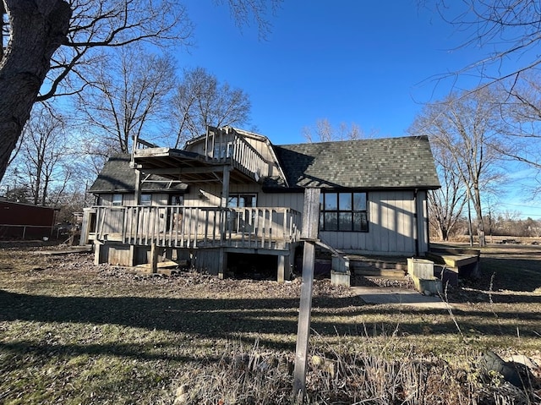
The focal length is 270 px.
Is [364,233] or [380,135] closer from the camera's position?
[364,233]

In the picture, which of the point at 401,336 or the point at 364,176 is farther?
the point at 364,176

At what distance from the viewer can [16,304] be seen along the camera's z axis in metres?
5.36

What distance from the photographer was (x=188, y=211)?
29.0ft

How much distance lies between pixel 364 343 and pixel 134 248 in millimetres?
8615

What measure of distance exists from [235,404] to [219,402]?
0.54 feet

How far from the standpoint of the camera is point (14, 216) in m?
20.0

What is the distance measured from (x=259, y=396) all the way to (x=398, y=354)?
7.01 feet

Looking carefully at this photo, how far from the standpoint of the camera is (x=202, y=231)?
12.2 metres

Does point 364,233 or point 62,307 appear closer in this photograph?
point 62,307

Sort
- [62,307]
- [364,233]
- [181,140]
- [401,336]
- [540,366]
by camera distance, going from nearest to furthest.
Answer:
[540,366], [401,336], [62,307], [364,233], [181,140]

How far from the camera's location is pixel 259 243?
28.4 feet

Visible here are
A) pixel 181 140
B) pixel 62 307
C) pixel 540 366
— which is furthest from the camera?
pixel 181 140

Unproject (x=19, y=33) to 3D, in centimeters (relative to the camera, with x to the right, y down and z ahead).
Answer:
(-340, -229, 364)

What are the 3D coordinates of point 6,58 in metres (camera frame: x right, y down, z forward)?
(-3.49, -1.90, 3.55)

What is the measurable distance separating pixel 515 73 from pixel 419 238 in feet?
27.8

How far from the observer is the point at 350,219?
1130 cm

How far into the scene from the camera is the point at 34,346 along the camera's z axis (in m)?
3.72

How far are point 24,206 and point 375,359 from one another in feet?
88.9

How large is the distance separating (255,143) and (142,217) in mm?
6548

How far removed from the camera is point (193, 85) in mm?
28500

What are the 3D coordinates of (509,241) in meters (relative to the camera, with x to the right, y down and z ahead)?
(27.55, 4.49, 30.97)

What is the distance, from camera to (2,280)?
23.7ft
